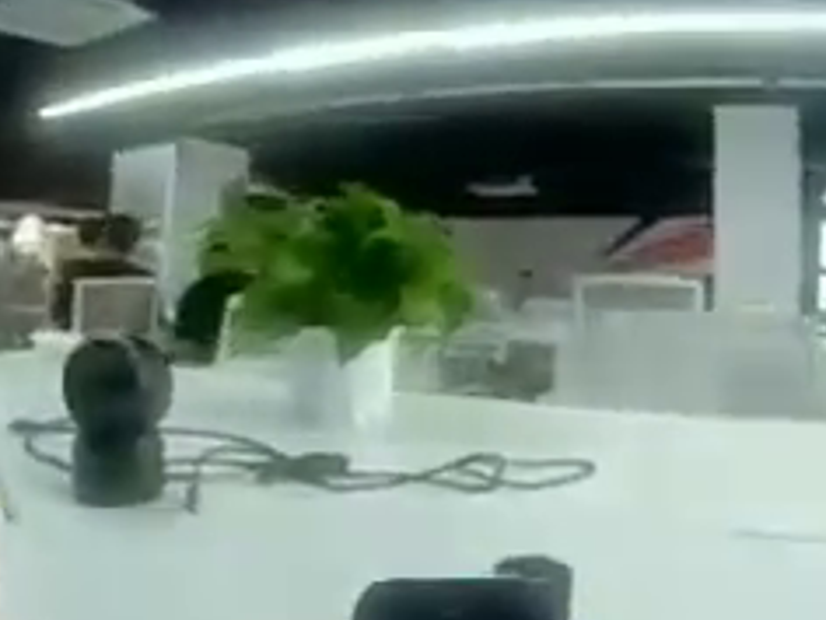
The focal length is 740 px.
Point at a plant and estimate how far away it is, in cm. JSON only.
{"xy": [358, 267], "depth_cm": 88.0}
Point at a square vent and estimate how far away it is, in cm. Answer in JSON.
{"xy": [71, 1], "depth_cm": 300.2}
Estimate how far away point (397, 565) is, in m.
0.455
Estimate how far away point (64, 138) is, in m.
4.442
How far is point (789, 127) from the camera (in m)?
4.491
